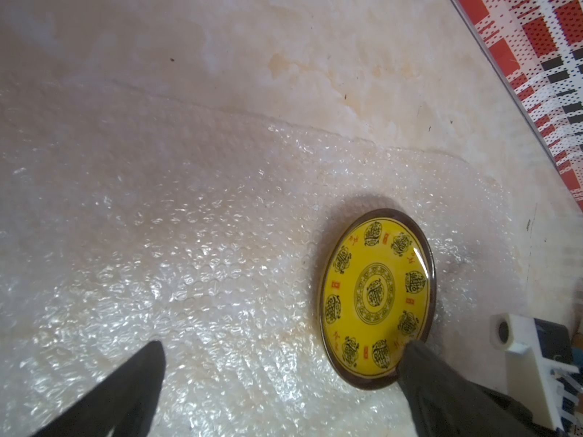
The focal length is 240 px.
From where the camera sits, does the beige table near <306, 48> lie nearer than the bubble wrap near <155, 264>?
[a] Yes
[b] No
b
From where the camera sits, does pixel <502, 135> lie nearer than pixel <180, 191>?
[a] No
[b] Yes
a
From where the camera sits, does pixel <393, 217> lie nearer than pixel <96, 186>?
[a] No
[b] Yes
a
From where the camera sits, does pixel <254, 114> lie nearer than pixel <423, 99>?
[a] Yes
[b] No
a
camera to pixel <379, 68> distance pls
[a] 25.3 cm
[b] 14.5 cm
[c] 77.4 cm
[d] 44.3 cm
a
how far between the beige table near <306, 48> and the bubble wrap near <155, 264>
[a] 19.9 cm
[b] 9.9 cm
a
